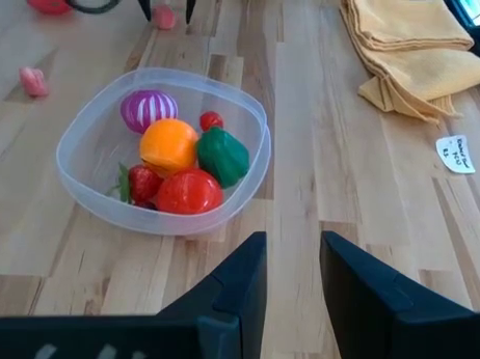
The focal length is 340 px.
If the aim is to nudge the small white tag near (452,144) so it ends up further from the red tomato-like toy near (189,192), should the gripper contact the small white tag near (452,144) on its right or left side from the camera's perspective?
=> left
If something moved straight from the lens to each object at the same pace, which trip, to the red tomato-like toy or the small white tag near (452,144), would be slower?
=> the small white tag
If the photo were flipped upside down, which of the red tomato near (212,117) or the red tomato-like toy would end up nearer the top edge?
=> the red tomato-like toy
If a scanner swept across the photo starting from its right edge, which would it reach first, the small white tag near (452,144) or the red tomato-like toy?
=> the small white tag
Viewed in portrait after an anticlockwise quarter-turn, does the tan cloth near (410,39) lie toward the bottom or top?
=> top
